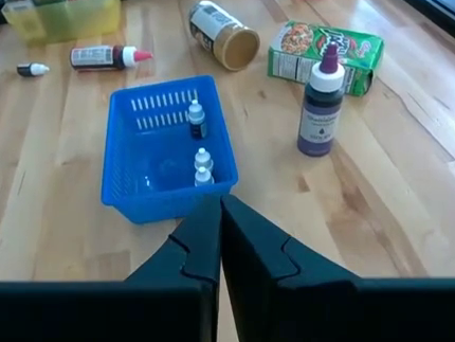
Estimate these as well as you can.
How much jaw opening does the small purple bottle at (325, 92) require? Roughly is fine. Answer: about 3cm
